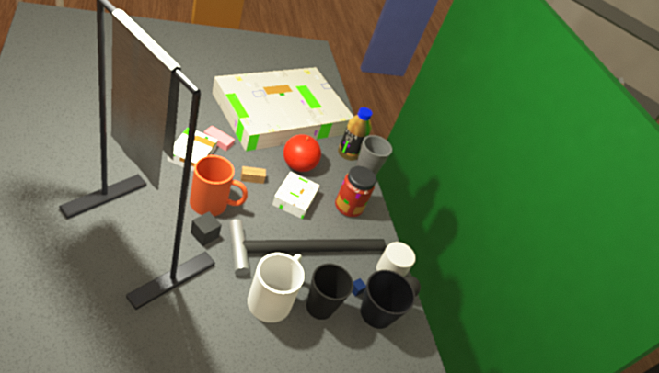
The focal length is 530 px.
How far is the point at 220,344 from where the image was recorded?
2.866 ft

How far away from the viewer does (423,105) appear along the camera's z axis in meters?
1.77

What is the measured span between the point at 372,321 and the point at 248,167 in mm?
413

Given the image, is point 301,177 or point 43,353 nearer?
point 43,353

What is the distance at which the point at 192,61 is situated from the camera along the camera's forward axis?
1372 millimetres

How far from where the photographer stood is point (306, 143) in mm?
1155

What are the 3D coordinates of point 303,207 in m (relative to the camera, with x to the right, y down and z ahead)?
(-0.054, 0.042, 1.091)

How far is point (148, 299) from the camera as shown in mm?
878

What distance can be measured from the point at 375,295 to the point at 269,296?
0.23 meters

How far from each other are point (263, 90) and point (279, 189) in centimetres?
30.3

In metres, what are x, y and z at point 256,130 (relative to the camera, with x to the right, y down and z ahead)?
(-0.162, -0.123, 1.177)

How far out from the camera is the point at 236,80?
4.204ft

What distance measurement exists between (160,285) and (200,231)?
0.405 ft

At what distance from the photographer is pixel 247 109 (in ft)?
4.00

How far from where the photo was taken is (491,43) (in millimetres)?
1445

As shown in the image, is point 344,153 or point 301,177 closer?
point 301,177

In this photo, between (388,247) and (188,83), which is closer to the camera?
(188,83)
